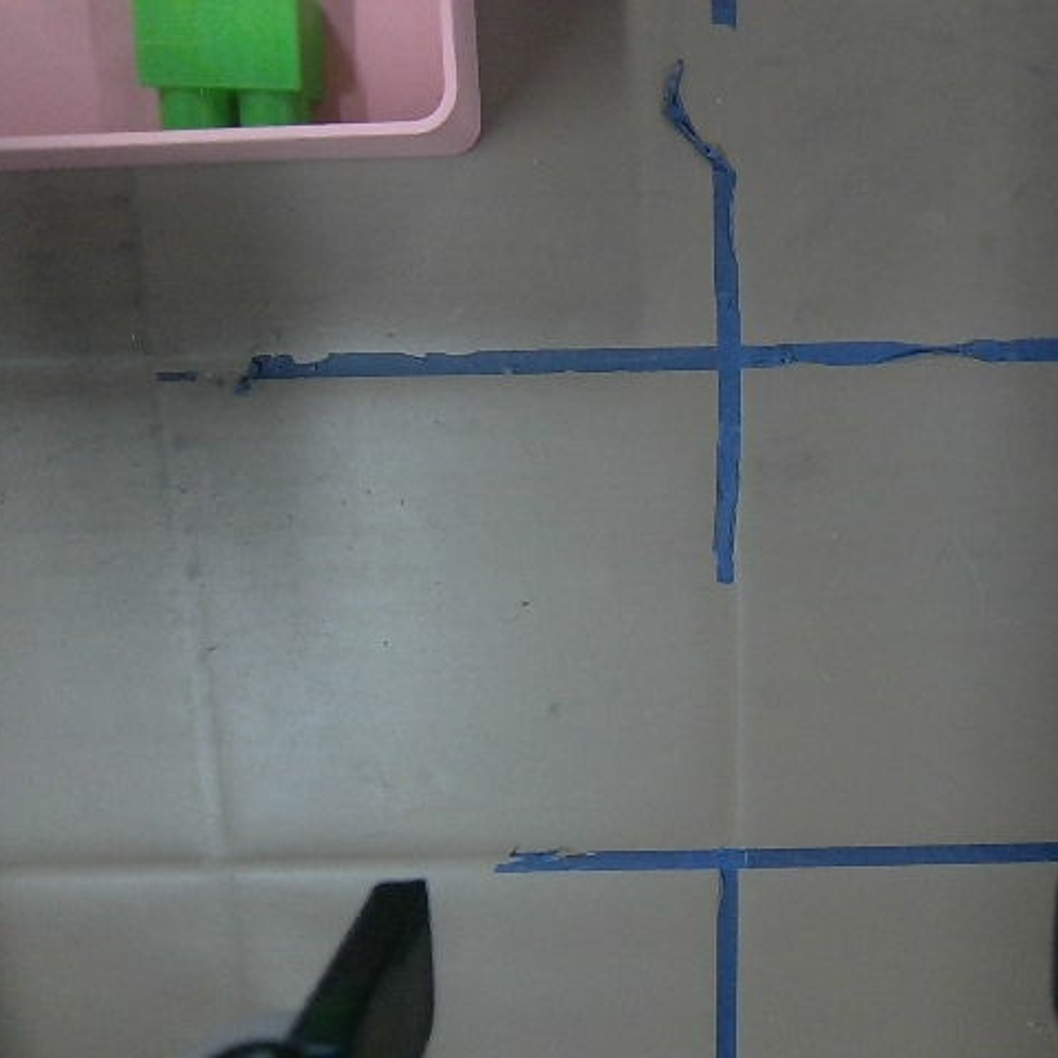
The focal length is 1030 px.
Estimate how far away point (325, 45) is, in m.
0.42
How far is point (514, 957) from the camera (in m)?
0.51
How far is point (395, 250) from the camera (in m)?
0.44
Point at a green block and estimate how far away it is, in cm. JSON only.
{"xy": [219, 62], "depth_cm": 39.3}
